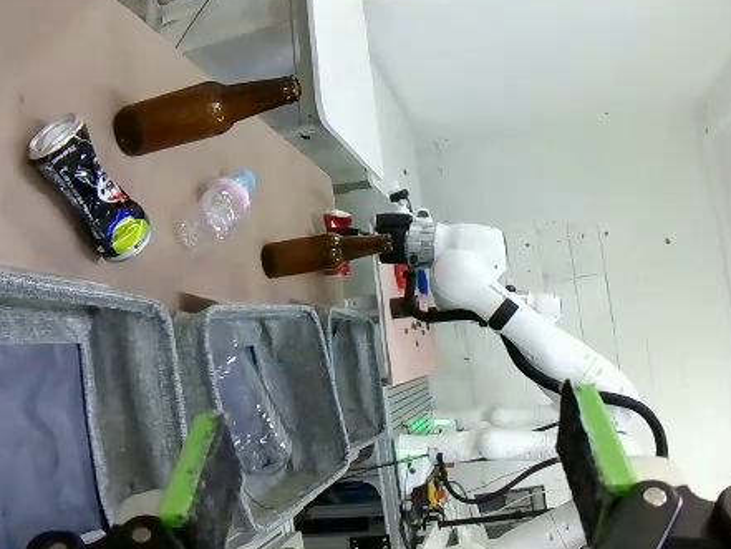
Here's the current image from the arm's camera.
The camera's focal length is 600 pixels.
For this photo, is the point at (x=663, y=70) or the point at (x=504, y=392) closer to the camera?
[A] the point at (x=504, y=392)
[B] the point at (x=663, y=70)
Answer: [B]
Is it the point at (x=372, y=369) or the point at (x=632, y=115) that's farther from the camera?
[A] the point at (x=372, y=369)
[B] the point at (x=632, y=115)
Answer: [B]
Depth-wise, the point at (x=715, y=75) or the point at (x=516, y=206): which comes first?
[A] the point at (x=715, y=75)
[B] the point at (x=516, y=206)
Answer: [A]
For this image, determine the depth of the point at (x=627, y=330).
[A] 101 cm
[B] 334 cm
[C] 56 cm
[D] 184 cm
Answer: [B]
